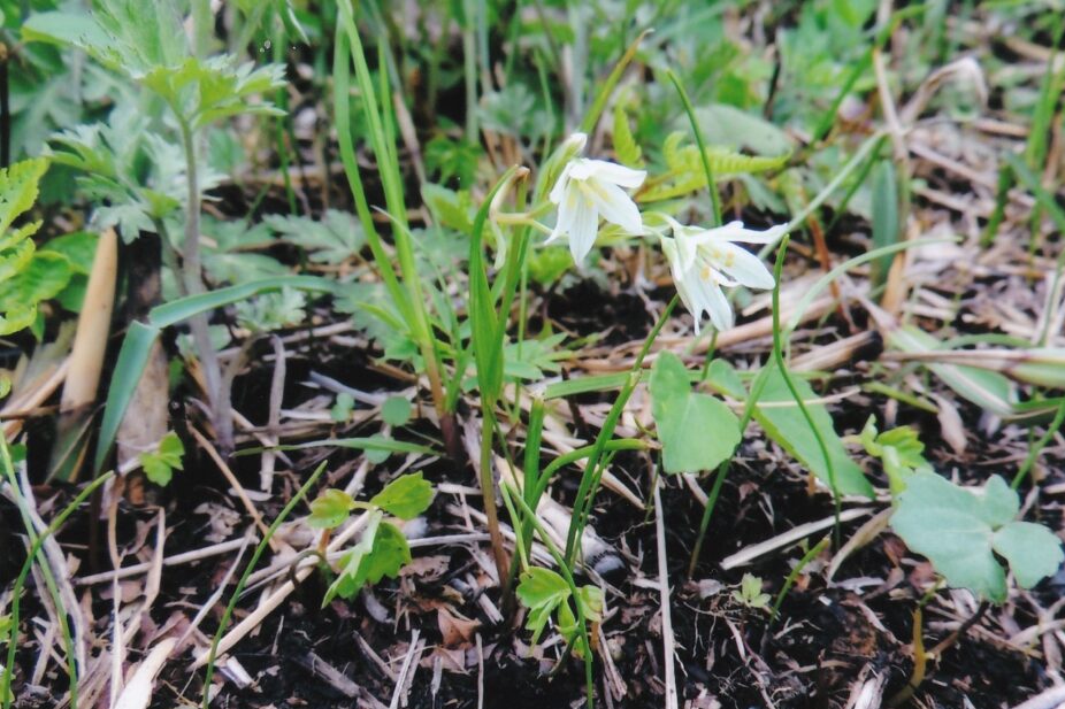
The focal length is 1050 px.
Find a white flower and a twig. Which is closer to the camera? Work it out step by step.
White flower: pixel (592, 199), depth: about 16.7 cm
Twig: pixel (668, 648), depth: about 19.5 cm
Depths: 16.7 < 19.5
Answer: white flower
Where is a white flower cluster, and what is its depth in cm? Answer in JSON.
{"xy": [682, 244], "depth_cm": 17.1}
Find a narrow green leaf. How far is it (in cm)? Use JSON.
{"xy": [124, 385], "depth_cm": 18.8}
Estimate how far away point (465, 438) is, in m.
0.221
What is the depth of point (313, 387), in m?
0.238
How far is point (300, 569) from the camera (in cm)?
20.3
